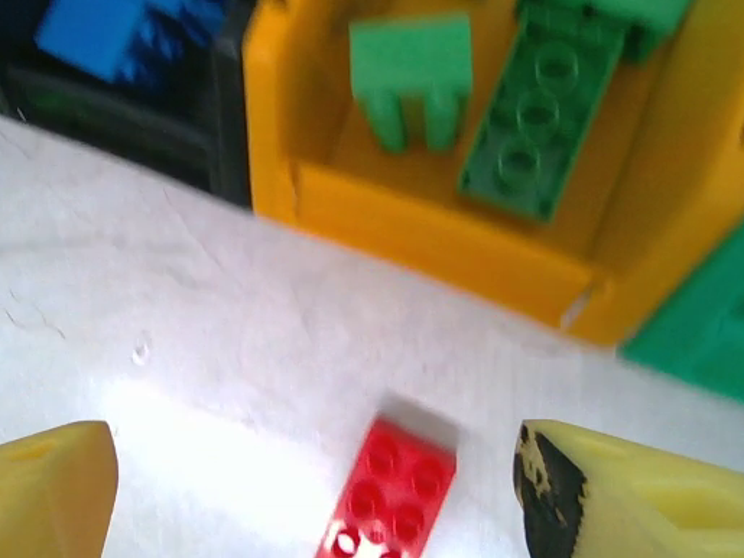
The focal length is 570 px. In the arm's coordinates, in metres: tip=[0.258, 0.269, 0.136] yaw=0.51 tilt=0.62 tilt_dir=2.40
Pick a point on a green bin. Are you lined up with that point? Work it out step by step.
Green bin: pixel (717, 336)
Going straight down, the gripper lands at: (386, 369)
Gap right in the picture: about 0.091 m
Gap up in the picture: about 0.015 m
Picture right, in the arm's axes = (cos(yaw), sin(yaw)) = (cos(0.51), sin(0.51)) = (0.873, 0.488)
Picture up, in the arm's axes = (-sin(yaw), cos(yaw)) = (-0.488, 0.873)
Move = gap right * picture right + gap up * picture up = 0.091 * (0.873, 0.488) + 0.015 * (-0.488, 0.873) = (0.072, 0.058) m
Goal = tip + move = (0.258, 0.269) + (0.072, 0.058) = (0.330, 0.327) m
Distance to move = sqrt(0.072^2 + 0.058^2) = 0.092 m
Lined up (within 0.02 m)? 0.092 >= 0.02, so no
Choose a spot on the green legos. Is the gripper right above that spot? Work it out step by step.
Green legos: pixel (529, 104)
Going straight down, the gripper lands at: (386, 369)
Gap right in the picture: about 0.051 m
Gap up in the picture: about 0.087 m
Picture right, in the arm's axes = (cos(yaw), sin(yaw)) = (cos(0.51), sin(0.51)) = (0.873, 0.488)
Picture up, in the arm's axes = (-sin(yaw), cos(yaw)) = (-0.488, 0.873)
Move = gap right * picture right + gap up * picture up = 0.051 * (0.873, 0.488) + 0.087 * (-0.488, 0.873) = (0.002, 0.101) m
Goal = tip + move = (0.258, 0.269) + (0.002, 0.101) = (0.260, 0.370) m
Distance to move = sqrt(0.002^2 + 0.101^2) = 0.101 m
Lined up (within 0.02 m)? 0.101 >= 0.02, so no
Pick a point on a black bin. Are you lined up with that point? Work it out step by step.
Black bin: pixel (110, 126)
Going straight down, the gripper lands at: (386, 369)
Gap right in the picture: about -0.093 m
Gap up in the picture: about 0.089 m
Picture right, in the arm's axes = (cos(yaw), sin(yaw)) = (cos(0.51), sin(0.51)) = (0.873, 0.488)
Picture up, in the arm's axes = (-sin(yaw), cos(yaw)) = (-0.488, 0.873)
Move = gap right * picture right + gap up * picture up = -0.093 * (0.873, 0.488) + 0.089 * (-0.488, 0.873) = (-0.125, 0.032) m
Goal = tip + move = (0.258, 0.269) + (-0.125, 0.032) = (0.133, 0.301) m
Distance to move = sqrt((-0.125)^2 + 0.032^2) = 0.129 m
Lined up (within 0.02 m)? 0.129 >= 0.02, so no
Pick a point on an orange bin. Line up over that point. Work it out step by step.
Orange bin: pixel (428, 234)
Going straight down, the gripper lands at: (386, 369)
Gap right in the picture: about 0.018 m
Gap up in the picture: about 0.045 m
Picture right, in the arm's axes = (cos(yaw), sin(yaw)) = (cos(0.51), sin(0.51)) = (0.873, 0.488)
Picture up, in the arm's axes = (-sin(yaw), cos(yaw)) = (-0.488, 0.873)
Move = gap right * picture right + gap up * picture up = 0.018 * (0.873, 0.488) + 0.045 * (-0.488, 0.873) = (-0.006, 0.048) m
Goal = tip + move = (0.258, 0.269) + (-0.006, 0.048) = (0.252, 0.317) m
Distance to move = sqrt((-0.006)^2 + 0.048^2) = 0.048 m
Lined up before moving (within 0.02 m)? 0.048 >= 0.02, so no
